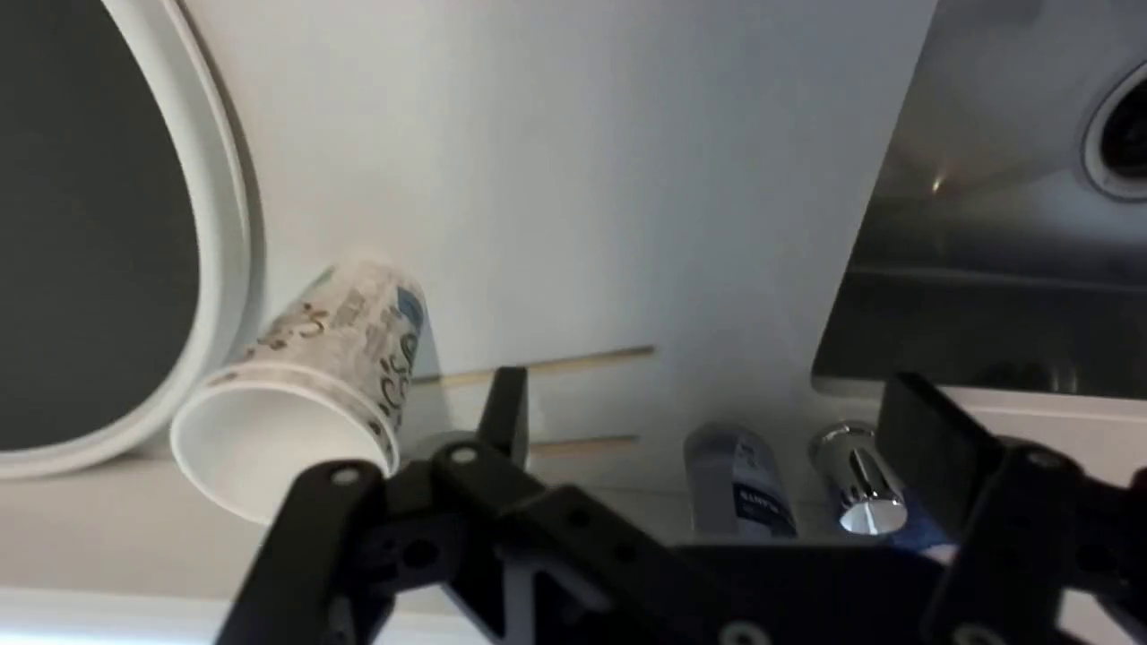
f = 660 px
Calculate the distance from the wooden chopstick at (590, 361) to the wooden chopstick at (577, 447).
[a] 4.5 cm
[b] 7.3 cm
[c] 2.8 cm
b
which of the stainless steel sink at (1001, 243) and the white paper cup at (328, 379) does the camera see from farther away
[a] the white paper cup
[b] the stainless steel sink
b
